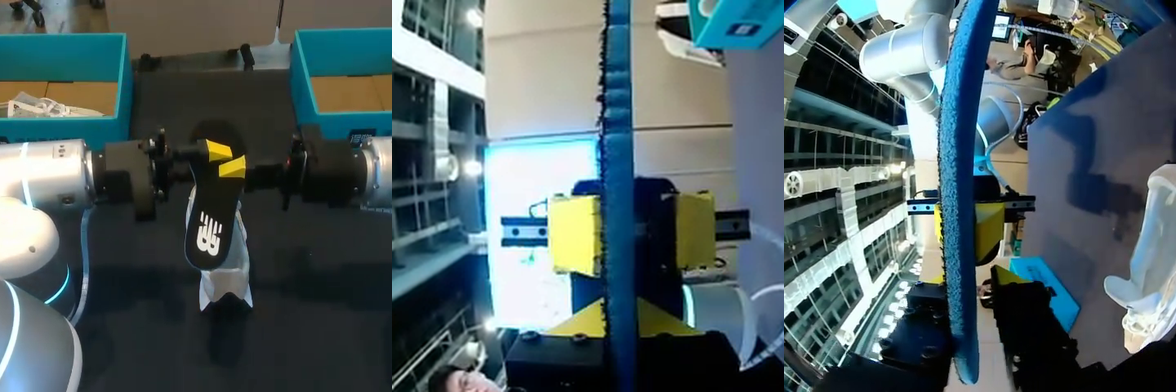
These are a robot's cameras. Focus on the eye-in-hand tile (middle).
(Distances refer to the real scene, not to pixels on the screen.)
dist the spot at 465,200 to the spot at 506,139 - 5.88 m
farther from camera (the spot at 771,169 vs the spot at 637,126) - The spot at 637,126
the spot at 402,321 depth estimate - 6.09 m
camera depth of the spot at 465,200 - 7.48 m
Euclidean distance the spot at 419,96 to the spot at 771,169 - 7.02 m
